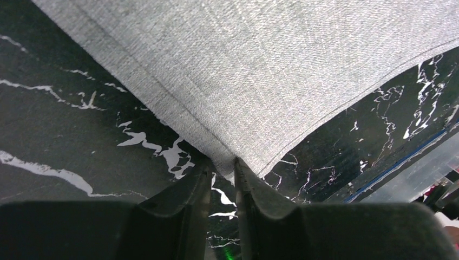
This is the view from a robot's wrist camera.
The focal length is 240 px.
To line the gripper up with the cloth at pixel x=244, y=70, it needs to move 0.012 m right.
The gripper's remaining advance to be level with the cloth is 0.013 m.
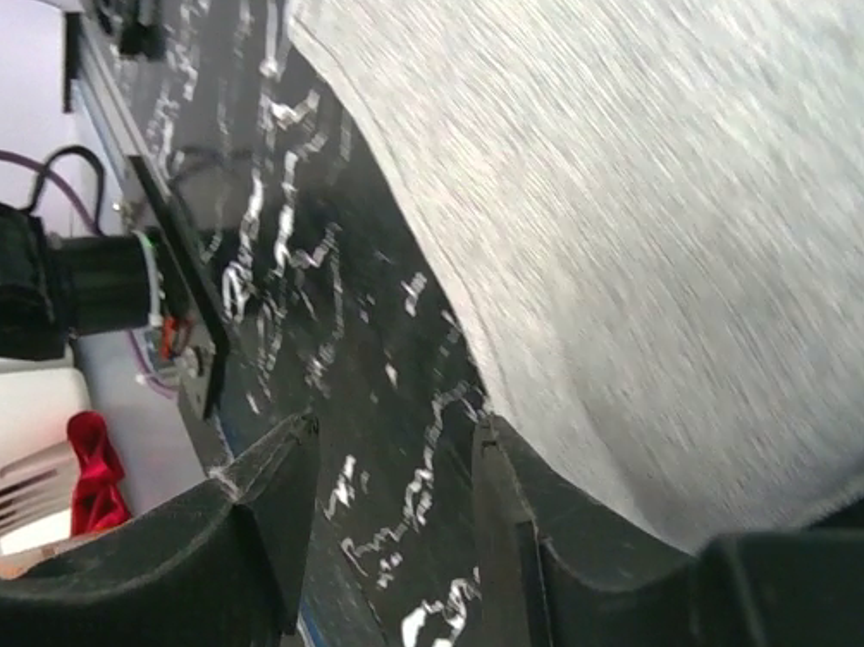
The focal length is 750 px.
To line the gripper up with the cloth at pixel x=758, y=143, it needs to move 0.069 m right.
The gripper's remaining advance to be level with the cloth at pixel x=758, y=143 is 0.032 m.
